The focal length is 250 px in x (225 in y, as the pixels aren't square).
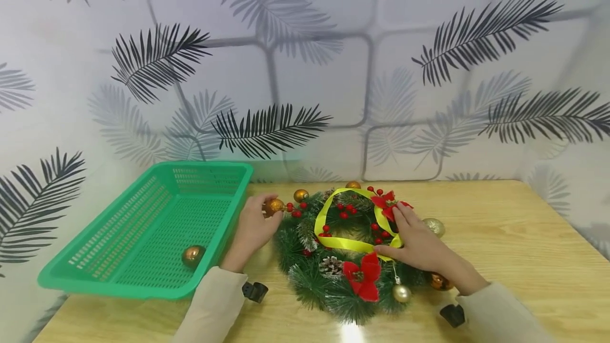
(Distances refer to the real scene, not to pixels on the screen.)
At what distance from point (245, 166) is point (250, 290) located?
322mm

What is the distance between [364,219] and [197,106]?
45.2cm

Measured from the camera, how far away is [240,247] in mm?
366

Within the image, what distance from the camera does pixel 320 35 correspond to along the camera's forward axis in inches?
17.30

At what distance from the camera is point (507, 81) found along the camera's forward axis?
0.490 m

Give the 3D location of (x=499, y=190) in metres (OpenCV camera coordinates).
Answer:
(0.482, 0.052, 0.608)

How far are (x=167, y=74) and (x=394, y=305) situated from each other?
622 millimetres

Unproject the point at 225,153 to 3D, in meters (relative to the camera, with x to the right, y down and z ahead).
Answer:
(-0.194, -0.051, 0.605)

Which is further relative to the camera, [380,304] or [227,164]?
[227,164]

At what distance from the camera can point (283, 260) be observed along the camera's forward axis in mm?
461

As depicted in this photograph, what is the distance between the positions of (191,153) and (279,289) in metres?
0.408

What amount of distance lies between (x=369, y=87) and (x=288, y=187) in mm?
345

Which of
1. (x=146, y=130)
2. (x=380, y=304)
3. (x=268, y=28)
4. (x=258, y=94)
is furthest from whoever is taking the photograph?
(x=146, y=130)

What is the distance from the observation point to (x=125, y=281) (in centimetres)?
46.6

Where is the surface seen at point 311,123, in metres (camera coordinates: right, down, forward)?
(0.018, -0.119, 0.544)

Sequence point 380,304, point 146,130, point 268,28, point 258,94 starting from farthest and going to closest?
point 146,130
point 258,94
point 268,28
point 380,304

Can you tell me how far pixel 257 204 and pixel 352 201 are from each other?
0.202 m

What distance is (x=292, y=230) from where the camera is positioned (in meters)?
0.477

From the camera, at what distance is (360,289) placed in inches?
14.80

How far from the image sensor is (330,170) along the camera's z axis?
633 millimetres

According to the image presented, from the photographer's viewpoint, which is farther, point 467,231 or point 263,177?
point 263,177

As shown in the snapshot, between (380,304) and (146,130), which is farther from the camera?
(146,130)

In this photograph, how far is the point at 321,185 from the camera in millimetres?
675
